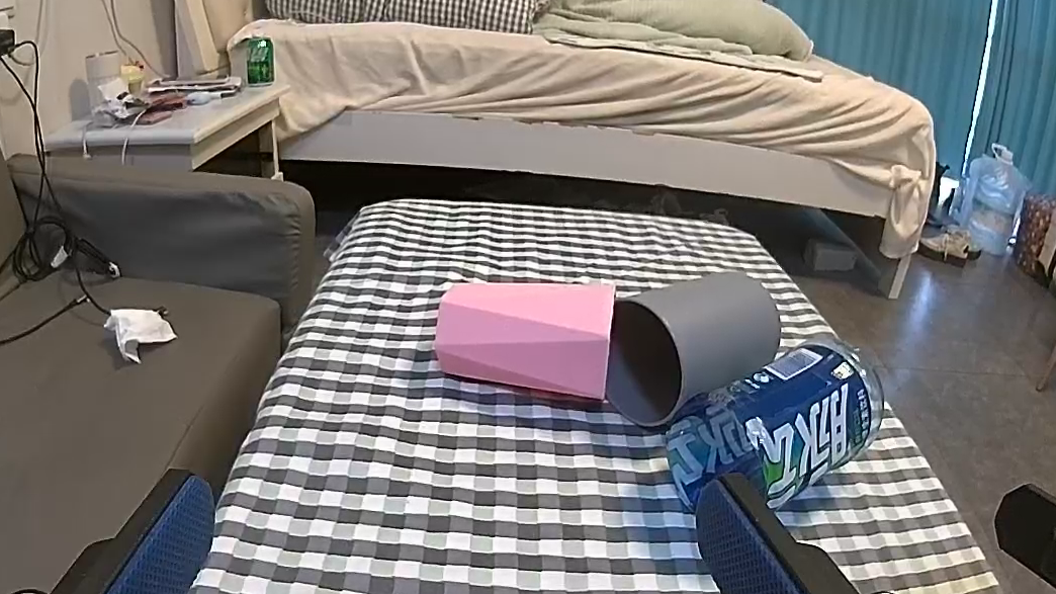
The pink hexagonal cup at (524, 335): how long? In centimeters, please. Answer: 9.6
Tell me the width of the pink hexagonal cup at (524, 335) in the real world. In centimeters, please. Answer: 5.6
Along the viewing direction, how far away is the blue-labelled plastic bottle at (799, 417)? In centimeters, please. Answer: 23.9
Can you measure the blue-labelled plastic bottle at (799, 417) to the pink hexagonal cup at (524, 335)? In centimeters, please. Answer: 14.9
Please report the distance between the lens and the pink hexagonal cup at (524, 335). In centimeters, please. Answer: 32.9
